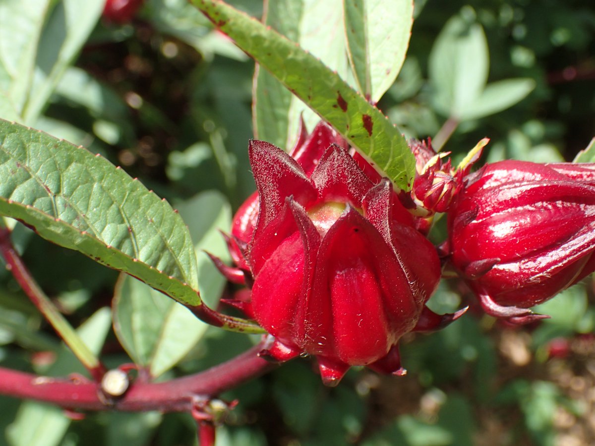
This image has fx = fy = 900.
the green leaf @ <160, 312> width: 1.0 inches
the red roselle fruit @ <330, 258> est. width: 1.3 inches
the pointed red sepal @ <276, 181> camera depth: 5.9 inches
